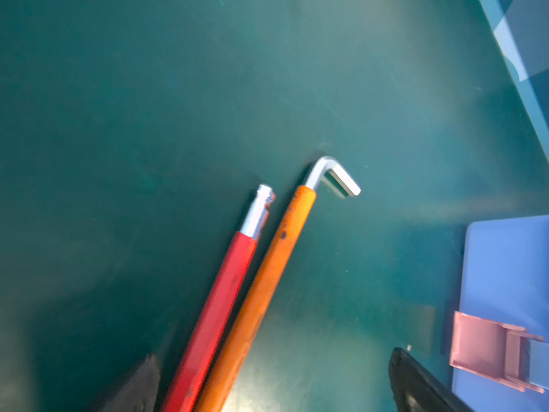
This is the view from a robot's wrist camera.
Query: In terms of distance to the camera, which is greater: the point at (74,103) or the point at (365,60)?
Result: The point at (365,60)
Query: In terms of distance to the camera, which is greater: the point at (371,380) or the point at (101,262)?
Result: The point at (371,380)
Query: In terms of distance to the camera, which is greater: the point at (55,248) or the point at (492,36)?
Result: The point at (492,36)
